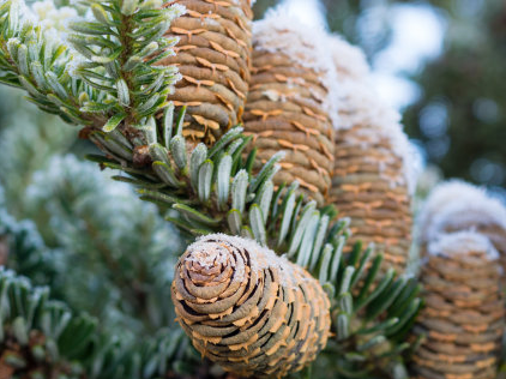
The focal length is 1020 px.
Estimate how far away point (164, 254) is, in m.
0.406
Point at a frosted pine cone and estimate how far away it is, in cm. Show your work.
Location: (371, 162)
Edges: (342, 40), (397, 270)
Apparent size = √((397 − 342)² + (270 − 40)²) = 236 px
Actual size ≈ 7.5 cm
Distance from the camera = focal length × actual size / apparent size = 1020 × 7.5 / 236 = 32.4 cm
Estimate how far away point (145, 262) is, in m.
0.404
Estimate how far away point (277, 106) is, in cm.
29.9
